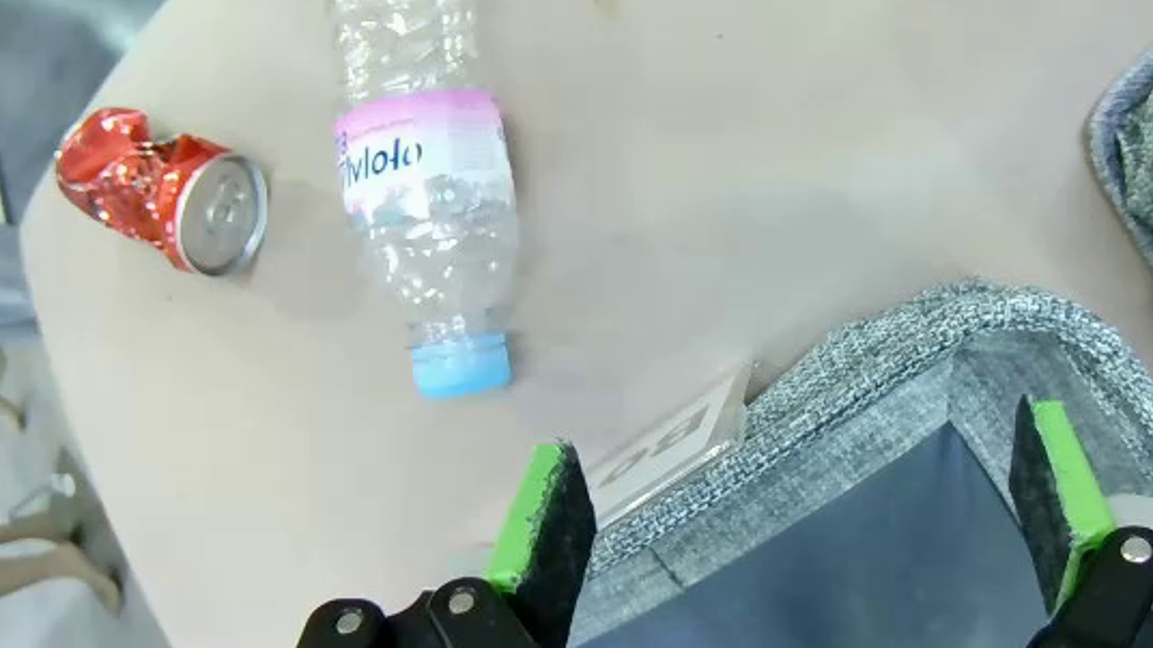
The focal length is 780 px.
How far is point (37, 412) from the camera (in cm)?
159.0
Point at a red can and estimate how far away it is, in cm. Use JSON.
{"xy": [183, 194], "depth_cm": 26.4}
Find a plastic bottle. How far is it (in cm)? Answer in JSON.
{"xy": [422, 141], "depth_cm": 22.8}
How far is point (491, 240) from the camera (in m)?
0.252
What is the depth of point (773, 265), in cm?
24.5
